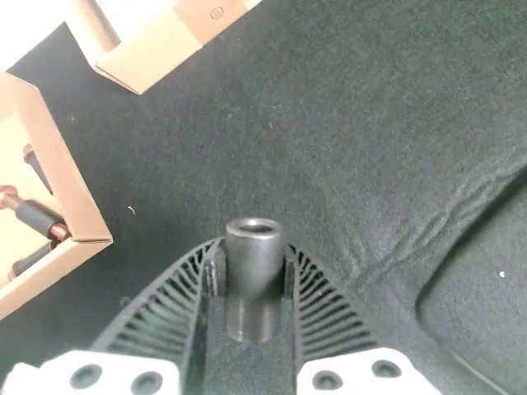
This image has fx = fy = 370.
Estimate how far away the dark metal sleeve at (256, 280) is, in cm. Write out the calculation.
Actual size ~ 1.8 cm
Edges: (226, 280), (283, 280)
Size in the image = 283 - 226 = 57 px
Depth = focal length * actual size / size in the image = 370 * 1.8 / 57 = 11.7 cm
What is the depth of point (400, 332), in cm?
22.6
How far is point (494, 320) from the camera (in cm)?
21.4
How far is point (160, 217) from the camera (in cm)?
27.3
